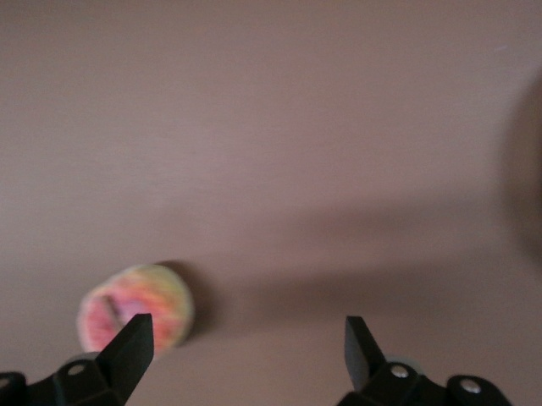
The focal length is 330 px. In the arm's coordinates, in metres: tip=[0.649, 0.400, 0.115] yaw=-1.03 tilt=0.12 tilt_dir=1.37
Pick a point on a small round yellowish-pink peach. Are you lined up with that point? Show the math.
Small round yellowish-pink peach: pixel (127, 303)
Going straight down, the gripper lands at: (271, 270)
Gap right in the image ≈ -0.089 m
Gap up in the image ≈ -0.007 m
Image right, in the arm's axes = (cos(yaw), sin(yaw)) = (cos(-1.03), sin(-1.03)) = (0.515, -0.857)
Image up, in the arm's axes = (-sin(yaw), cos(yaw)) = (0.857, 0.515)
Move = gap right · image right + gap up · image up = -0.089 · (0.515, -0.857) + (-0.007) · (0.857, 0.515) = (-0.052, 0.073) m
Goal = tip + move = (0.649, 0.400) + (-0.052, 0.073) = (0.597, 0.473) m
Length of the move = √((-0.052)² + 0.073²) = 0.090 m
Lined up (within 0.02 m)? 0.090 ≥ 0.02, so no
